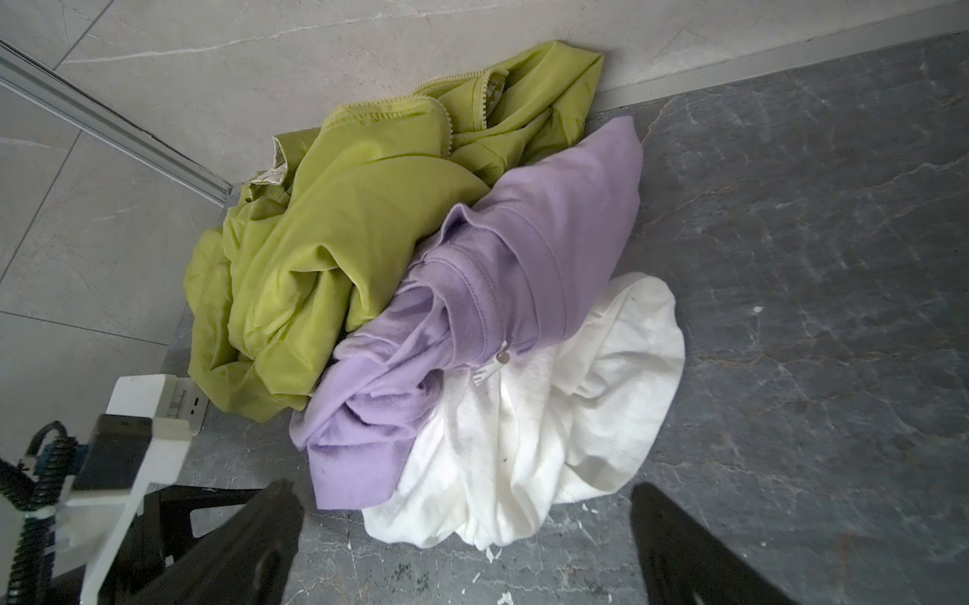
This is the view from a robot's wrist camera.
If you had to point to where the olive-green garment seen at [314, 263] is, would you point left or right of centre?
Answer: Left.
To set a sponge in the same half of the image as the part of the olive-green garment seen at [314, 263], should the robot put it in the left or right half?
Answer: Left.
